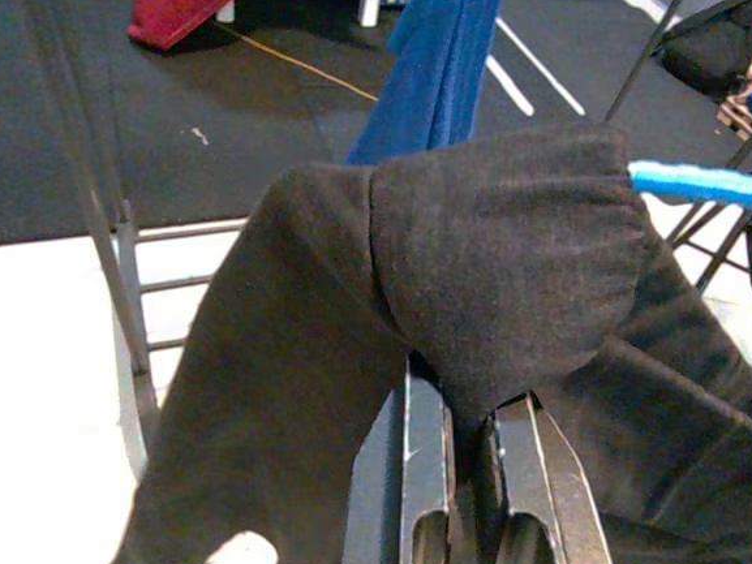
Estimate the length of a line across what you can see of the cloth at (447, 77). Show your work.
Real size ≈ 9.1 cm
Edge pixels: (398, 60), (480, 89)
Apparent size = √((480 - 398)² + (89 - 60)²) = 87 px
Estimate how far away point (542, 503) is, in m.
0.066
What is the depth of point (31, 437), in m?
0.773
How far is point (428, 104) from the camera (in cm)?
53.7
